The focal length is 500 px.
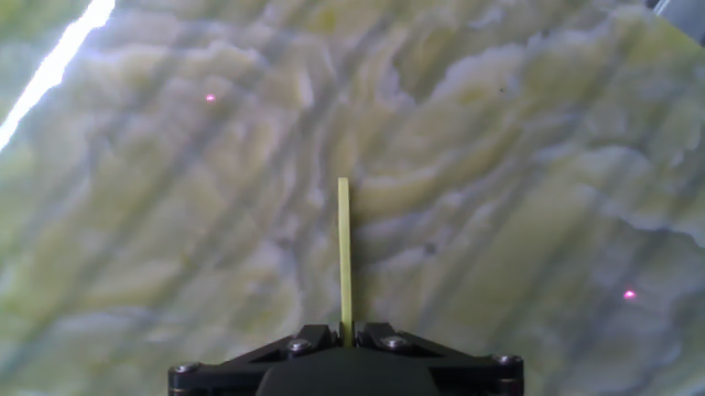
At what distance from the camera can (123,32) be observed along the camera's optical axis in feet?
0.886

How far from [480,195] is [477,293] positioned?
0.054m

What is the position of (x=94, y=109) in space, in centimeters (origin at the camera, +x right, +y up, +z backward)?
(-14.0, 4.5, -26.7)

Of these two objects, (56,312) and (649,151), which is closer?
(56,312)

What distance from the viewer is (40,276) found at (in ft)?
0.855

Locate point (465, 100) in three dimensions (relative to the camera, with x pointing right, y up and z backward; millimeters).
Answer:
(61, 52, -277)

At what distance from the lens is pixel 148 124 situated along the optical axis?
0.268 metres

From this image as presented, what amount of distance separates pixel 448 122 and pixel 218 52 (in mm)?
132

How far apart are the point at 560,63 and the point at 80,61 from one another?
0.861 ft

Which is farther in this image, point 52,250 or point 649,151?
point 649,151

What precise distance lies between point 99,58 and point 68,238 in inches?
3.82

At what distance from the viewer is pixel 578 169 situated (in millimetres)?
280

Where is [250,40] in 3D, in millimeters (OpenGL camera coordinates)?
(-58, 84, -273)

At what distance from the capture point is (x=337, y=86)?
0.900 ft

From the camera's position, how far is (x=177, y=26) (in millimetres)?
272

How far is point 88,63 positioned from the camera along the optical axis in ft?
0.880

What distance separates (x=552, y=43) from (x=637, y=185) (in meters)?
0.093

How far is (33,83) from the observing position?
26.6 centimetres

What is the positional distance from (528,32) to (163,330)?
257 millimetres

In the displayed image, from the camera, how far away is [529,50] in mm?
280
